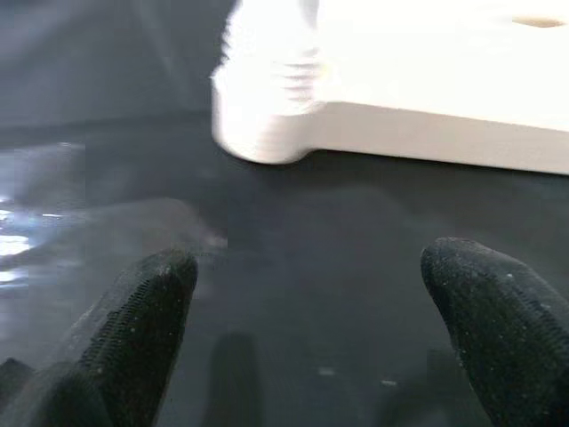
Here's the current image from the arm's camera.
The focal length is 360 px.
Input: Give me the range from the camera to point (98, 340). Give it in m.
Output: approximately 0.062 meters
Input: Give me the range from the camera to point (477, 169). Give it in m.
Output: approximately 0.250 meters
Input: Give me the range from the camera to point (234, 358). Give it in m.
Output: approximately 0.126 meters
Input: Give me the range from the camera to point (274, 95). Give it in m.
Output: approximately 0.194 meters
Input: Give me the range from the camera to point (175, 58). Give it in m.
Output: approximately 0.261 meters
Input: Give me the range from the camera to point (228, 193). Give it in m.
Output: approximately 0.183 meters
